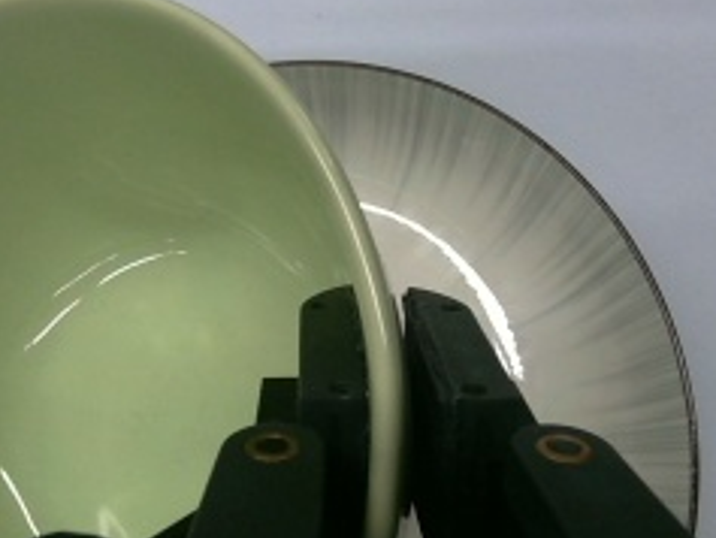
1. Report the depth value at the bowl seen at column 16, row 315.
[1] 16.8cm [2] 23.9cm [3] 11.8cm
1
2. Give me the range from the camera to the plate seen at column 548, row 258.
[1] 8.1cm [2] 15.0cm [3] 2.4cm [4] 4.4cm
2
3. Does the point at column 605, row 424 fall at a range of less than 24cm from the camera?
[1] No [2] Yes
2
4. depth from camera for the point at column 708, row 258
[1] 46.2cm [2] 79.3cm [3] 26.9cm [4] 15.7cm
4
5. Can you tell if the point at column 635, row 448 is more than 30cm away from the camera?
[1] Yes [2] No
2
